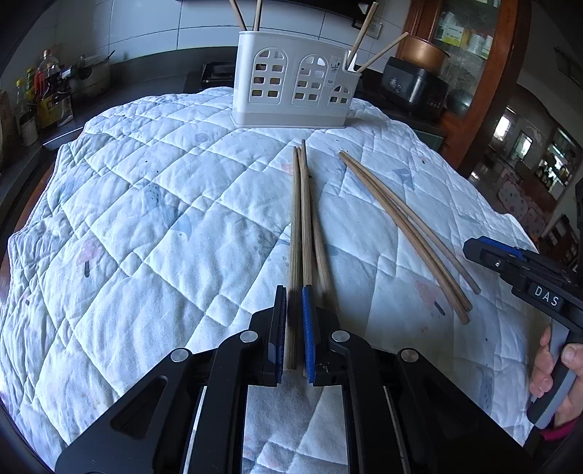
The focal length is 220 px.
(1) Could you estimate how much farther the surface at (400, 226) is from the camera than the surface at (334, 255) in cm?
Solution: 3.5 centimetres
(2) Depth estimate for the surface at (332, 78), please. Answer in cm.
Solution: 27.1 centimetres
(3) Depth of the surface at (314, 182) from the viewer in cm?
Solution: 22.4 centimetres
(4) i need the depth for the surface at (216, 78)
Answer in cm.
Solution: 56.7 centimetres
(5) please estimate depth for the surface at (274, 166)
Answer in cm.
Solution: 23.1 centimetres
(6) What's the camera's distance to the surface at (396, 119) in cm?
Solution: 69.3 centimetres
